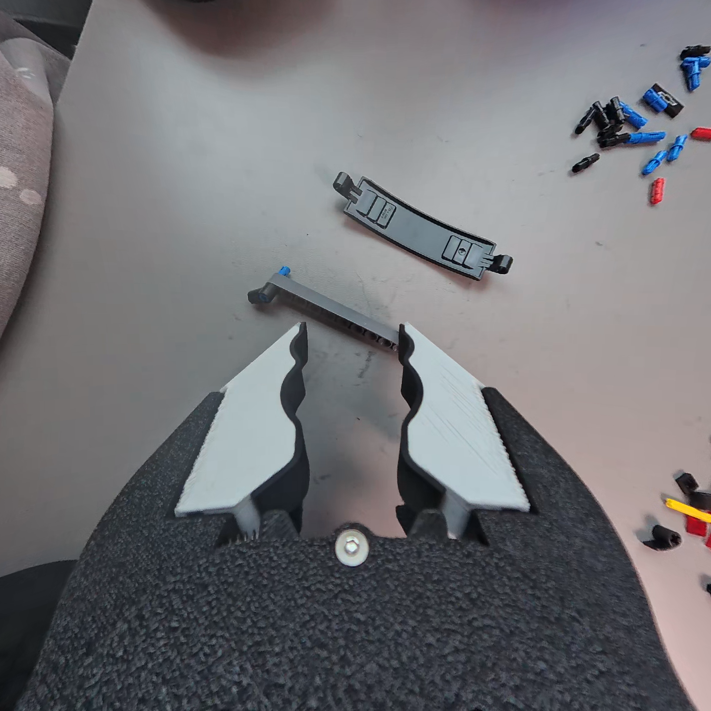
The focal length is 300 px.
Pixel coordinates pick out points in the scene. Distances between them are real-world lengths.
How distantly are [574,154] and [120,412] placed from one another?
0.295 metres

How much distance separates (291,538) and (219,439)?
0.108 feet

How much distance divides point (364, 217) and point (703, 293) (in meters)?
0.206

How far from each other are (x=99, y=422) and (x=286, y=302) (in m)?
0.108

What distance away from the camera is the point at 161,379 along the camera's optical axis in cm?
15.0

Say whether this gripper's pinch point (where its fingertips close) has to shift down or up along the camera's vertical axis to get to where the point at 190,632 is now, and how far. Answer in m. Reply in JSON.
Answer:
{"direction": "down", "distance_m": 0.054}

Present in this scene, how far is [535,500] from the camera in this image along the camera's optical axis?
63 millimetres

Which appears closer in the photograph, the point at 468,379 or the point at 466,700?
the point at 466,700

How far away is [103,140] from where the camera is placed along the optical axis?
163 millimetres

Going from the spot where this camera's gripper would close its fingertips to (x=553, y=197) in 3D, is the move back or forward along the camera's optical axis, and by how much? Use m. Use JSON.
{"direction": "forward", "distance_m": 0.026}

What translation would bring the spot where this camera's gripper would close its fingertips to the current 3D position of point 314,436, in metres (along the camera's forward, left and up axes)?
(0.000, 0.021, -0.056)

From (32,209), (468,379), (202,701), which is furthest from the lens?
(32,209)

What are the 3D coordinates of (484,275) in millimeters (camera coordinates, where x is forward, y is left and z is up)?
(170, -73, 45)

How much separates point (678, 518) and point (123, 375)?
0.299 m

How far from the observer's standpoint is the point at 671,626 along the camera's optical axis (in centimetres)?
15.2

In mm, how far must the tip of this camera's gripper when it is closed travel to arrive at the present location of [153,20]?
217

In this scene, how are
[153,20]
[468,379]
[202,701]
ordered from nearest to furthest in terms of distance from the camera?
1. [202,701]
2. [468,379]
3. [153,20]

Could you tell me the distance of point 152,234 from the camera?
0.522ft

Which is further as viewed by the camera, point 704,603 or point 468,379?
point 704,603

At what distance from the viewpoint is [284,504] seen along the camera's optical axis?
0.235 feet

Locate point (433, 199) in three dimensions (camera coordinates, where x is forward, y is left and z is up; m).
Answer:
(0.174, -0.045, 0.091)

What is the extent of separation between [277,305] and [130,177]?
0.107m

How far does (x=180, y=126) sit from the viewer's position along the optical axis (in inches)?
6.60

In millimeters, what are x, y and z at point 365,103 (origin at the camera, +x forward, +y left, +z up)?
(178, -6, 150)

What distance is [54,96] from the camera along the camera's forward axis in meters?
0.164

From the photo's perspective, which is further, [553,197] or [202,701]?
[553,197]

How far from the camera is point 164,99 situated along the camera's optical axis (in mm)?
169
